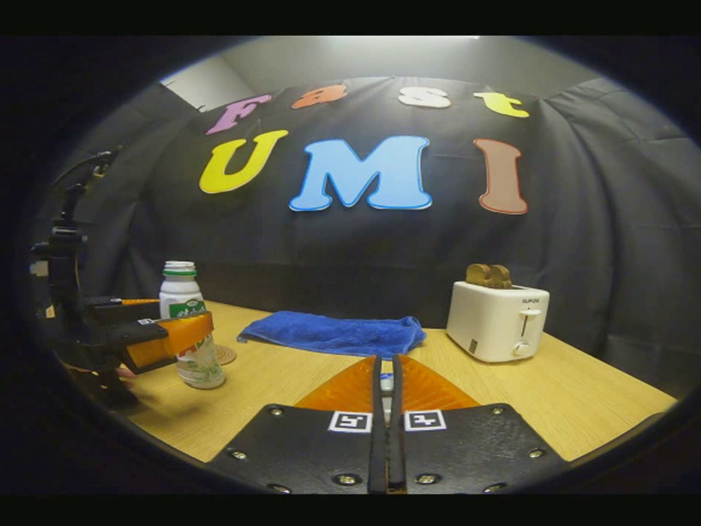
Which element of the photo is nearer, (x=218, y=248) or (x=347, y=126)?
(x=347, y=126)

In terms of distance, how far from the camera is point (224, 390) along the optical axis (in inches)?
9.09

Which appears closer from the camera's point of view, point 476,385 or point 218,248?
point 476,385

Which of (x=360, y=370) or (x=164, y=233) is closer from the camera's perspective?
(x=360, y=370)

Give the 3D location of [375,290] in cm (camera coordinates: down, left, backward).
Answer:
(7.5, -6.2, -59.8)

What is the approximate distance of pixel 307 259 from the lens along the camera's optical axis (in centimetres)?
63.5

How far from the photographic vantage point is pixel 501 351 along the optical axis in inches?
12.09

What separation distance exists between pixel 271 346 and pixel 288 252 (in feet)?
1.033

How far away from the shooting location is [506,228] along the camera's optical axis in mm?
526

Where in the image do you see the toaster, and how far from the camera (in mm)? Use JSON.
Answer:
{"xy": [499, 321], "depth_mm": 310}

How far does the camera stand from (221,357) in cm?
32.4

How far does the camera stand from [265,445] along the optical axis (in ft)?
0.166

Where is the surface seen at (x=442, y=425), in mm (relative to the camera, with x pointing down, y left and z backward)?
(59, -30, -59)

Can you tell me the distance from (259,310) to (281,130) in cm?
66.7

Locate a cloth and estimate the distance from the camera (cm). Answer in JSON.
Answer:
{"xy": [334, 333], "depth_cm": 43.9}

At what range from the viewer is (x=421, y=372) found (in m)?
0.110

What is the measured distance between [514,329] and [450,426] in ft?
1.073

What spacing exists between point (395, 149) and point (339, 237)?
311 millimetres

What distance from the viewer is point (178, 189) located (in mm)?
754
